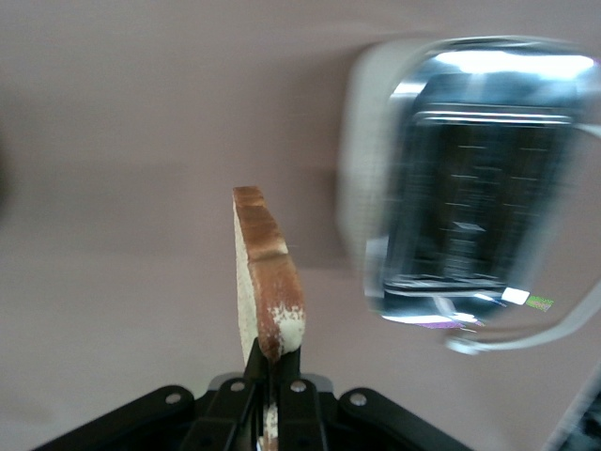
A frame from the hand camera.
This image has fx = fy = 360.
Input: Is the point at (406,402) nearer to the point the photo was taken from than the point at (549,137)? Yes or no?
Output: No
Input: Give me the range from the camera to the point at (37,431). Roughly is fine.
Output: 64 cm
Input: Please report the distance between the lens and the point at (198,296). Roughly is fine.
Output: 53 cm
Input: How much more depth does the point at (130,390) have than the point at (453,66)? Roughly is fine.
Output: 36 cm
Input: What's the range from the camera to the point at (52,231)? Roughly is fine.
Output: 47 cm
